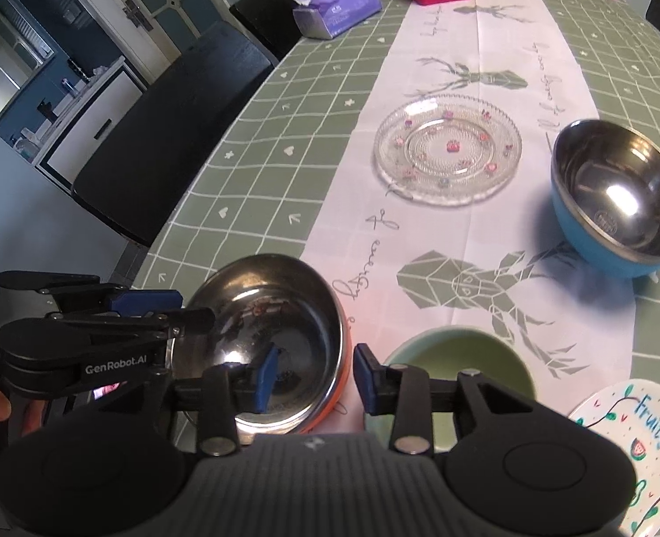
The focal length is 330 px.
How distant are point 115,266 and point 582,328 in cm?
195.7

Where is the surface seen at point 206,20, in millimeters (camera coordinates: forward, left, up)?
(1177, 578, 1197)

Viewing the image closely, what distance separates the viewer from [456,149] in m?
0.303

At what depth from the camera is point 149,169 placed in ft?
1.340

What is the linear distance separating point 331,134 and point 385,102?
8.2cm

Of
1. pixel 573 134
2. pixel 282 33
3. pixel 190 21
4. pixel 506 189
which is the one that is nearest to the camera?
pixel 573 134

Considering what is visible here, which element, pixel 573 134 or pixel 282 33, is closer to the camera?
pixel 573 134

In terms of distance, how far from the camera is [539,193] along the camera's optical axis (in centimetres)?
25.0

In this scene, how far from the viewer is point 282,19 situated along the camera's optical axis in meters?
0.566

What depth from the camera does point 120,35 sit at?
3.893 feet

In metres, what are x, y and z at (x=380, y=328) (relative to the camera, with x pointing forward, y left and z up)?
(0.249, -0.038, -0.045)

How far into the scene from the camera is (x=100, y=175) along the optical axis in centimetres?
35.1

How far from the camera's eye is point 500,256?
23.9 cm

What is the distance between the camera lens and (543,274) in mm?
219

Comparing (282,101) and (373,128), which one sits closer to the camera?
(373,128)

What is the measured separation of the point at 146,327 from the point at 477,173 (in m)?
0.292

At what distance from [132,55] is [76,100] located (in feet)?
1.379

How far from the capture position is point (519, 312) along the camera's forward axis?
21.4cm

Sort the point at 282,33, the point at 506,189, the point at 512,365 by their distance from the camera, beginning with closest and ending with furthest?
the point at 512,365 → the point at 506,189 → the point at 282,33

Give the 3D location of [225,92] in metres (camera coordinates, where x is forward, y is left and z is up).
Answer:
(0.499, 0.179, 0.307)

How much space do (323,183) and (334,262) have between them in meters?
0.097

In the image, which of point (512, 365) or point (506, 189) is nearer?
point (512, 365)

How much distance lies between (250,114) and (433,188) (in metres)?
0.320
